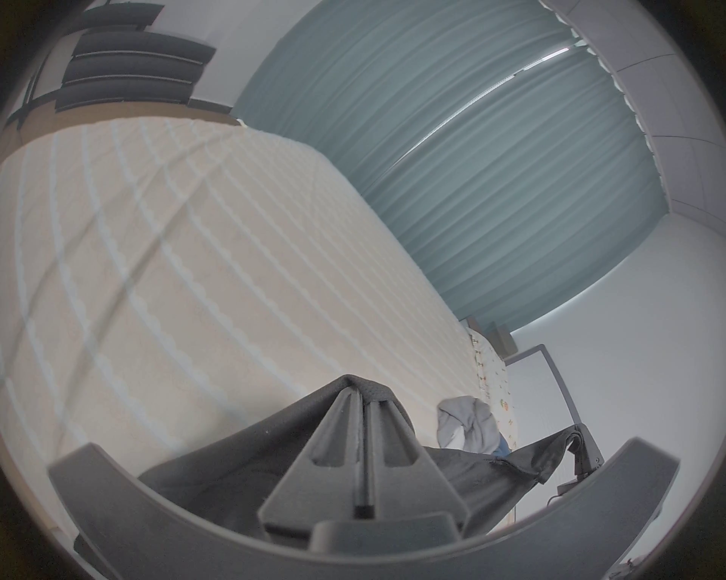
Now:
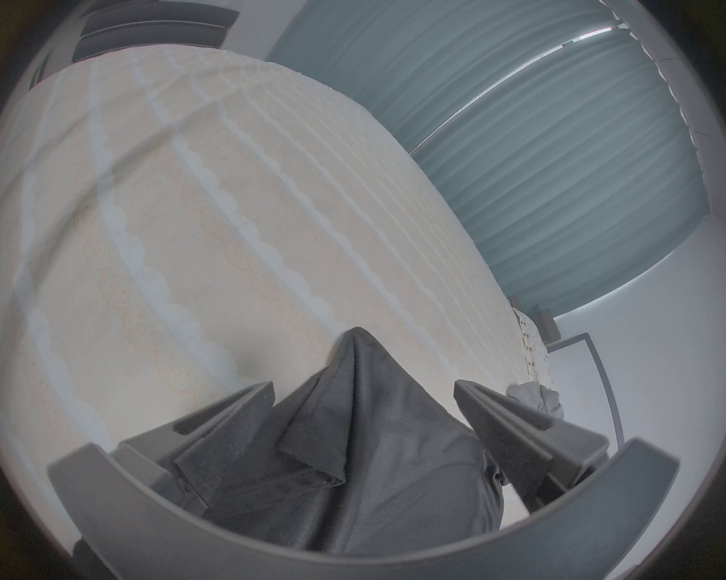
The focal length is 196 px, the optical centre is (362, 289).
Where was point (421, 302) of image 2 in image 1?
[333, 339]
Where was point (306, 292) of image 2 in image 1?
[245, 341]
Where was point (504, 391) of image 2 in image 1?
[435, 405]
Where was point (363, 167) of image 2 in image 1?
[301, 233]
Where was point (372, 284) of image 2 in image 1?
[290, 331]
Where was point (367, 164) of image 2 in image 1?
[306, 227]
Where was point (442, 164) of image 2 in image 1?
[395, 201]
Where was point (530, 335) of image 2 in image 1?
[482, 351]
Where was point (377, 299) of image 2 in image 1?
[293, 341]
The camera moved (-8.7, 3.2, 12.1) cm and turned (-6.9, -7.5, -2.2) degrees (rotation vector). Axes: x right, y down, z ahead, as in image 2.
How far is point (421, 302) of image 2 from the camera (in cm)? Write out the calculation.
Same point in image 1: (333, 339)
Lens distortion: small
Corrected for the turn = (333, 339) rotated by (6.9, 7.5, 2.2) degrees = (358, 313)
Disparity in x = 358 - 421 = -63 px
Pixels from centre = 358 - 362 = -4 px
Depth = (focal length * move right - pixels from centre * move ahead) / disparity = (196 * (-8.7) - (-4) * 12.1) / (-63) = (-1705.2 - (-48.4)) / (-63) = -1656.8 / (-63) = 26.3 cm
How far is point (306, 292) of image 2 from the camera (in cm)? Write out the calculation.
Same point in image 1: (245, 341)
Lens distortion: too large to triangulate
Estimated depth: about 14.4 cm
